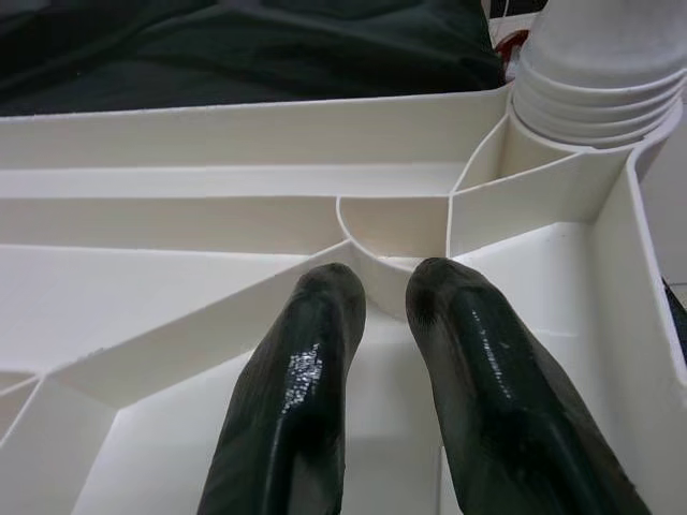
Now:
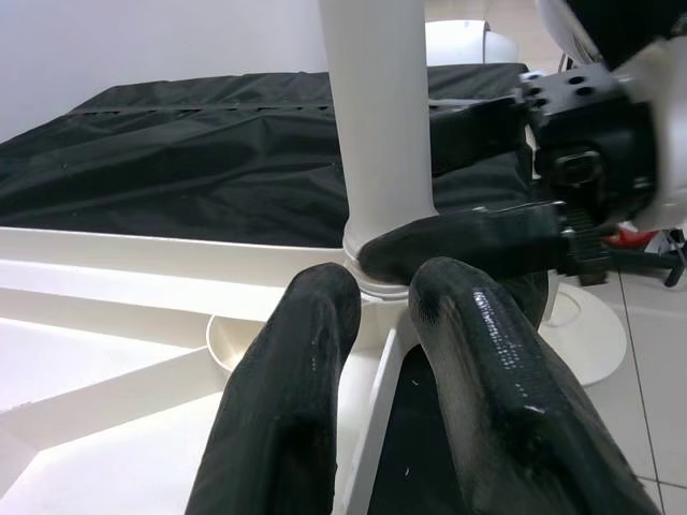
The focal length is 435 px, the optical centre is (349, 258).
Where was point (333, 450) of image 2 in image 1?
on the gripper
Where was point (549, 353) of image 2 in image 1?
on the gripper
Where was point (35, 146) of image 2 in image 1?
out of view
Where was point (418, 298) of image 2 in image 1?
on the gripper
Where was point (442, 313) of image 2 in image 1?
on the gripper
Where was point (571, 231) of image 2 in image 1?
out of view
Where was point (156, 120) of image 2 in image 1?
out of view
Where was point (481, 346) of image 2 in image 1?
on the gripper
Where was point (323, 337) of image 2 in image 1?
on the gripper
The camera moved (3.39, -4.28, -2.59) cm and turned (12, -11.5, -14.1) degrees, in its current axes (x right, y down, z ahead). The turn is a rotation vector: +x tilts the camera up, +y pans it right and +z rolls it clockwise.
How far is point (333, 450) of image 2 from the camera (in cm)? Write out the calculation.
Match in image 1: it moves with the camera, so can't triangulate
Estimated depth ≈ 6.4 cm
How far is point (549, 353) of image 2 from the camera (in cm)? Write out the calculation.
Match in image 1: it moves with the camera, so can't triangulate
Estimated depth ≈ 6.4 cm
